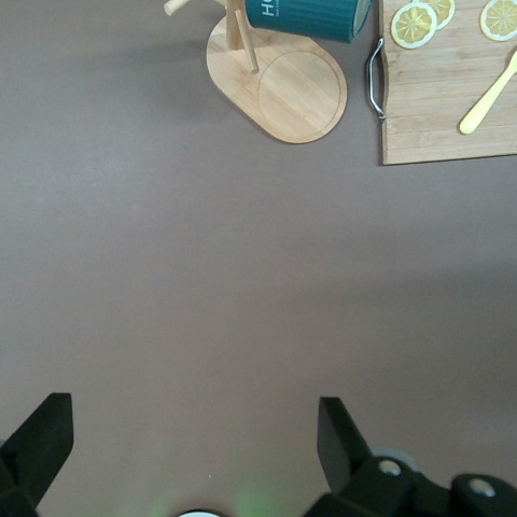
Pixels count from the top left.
Question: Which way to the dark teal cup from the tool tip, left or right?
Answer: right

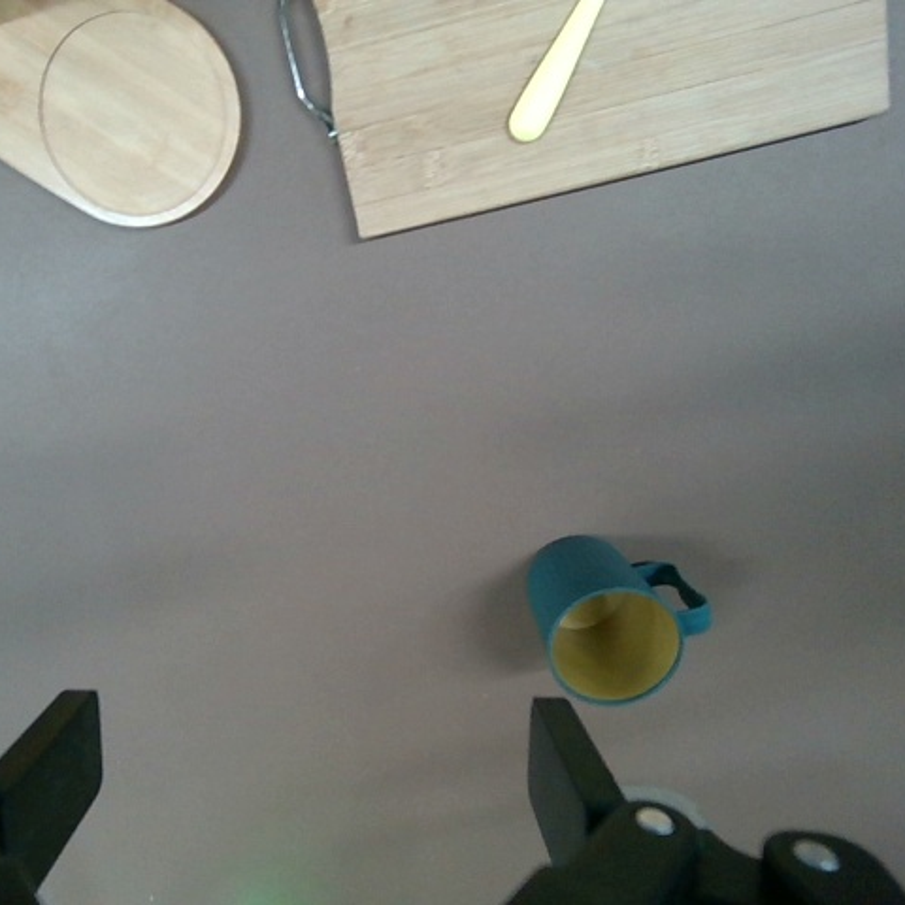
Question: Which way to the wooden cutting board at column 681, row 80 from the tool tip, left or right?
Answer: right

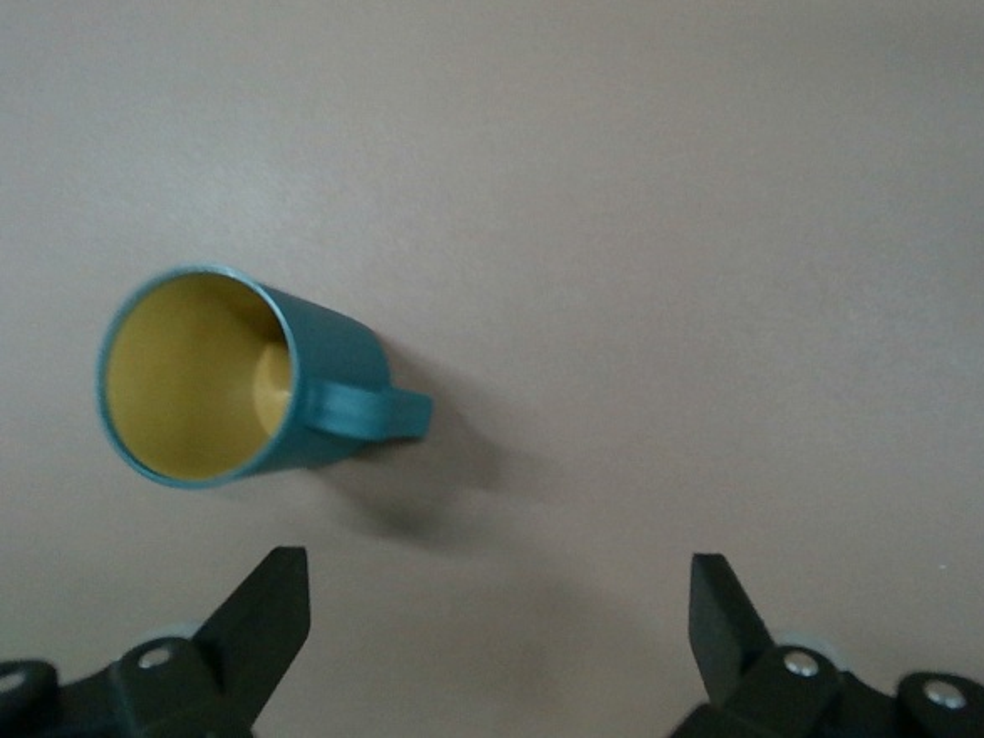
Question: Which way to the cup handle from the tool tip, left or right?
Answer: left

